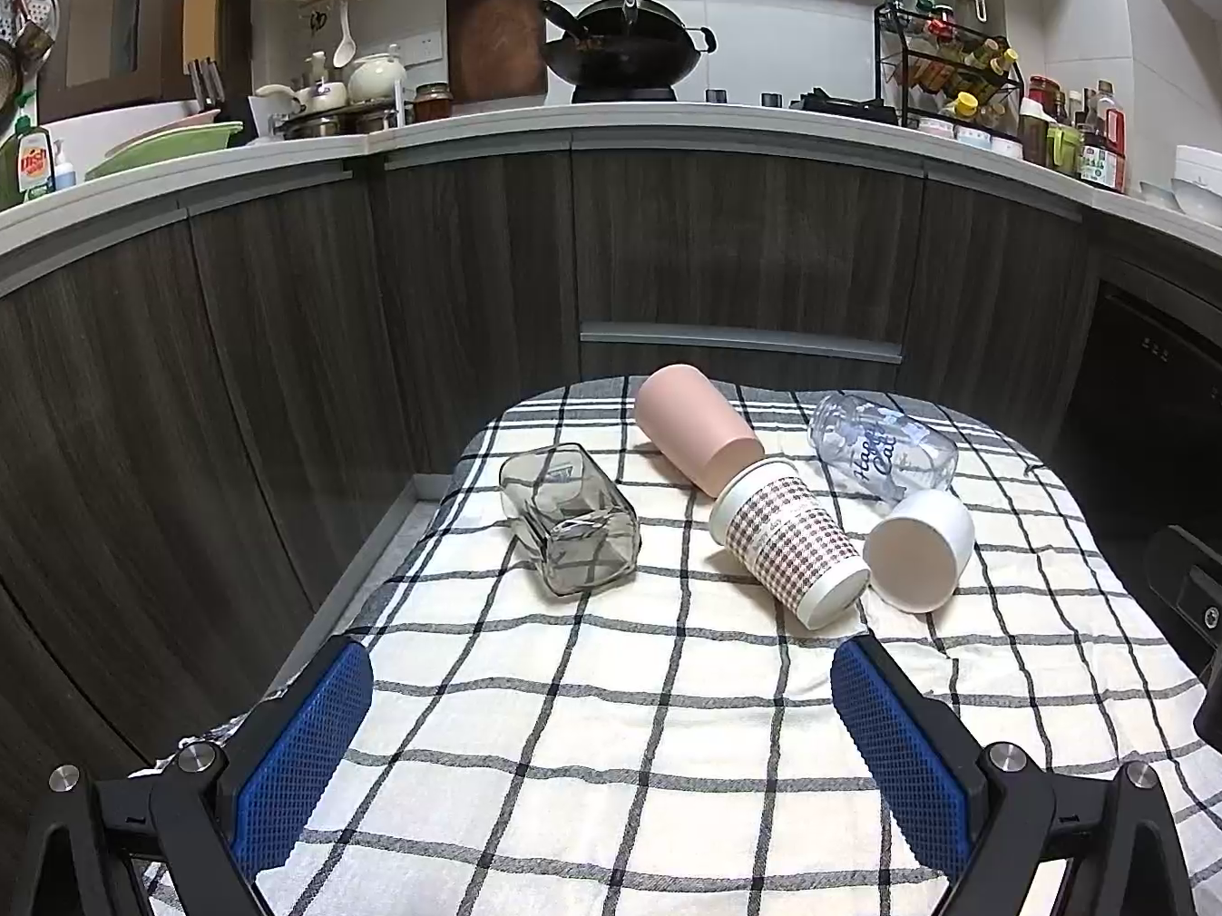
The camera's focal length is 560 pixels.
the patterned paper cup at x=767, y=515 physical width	2.3 inches
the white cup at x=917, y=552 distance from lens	11.9 inches
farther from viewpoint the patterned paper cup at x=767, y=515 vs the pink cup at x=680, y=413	the pink cup
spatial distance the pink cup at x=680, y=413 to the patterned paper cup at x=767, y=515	5.5 inches
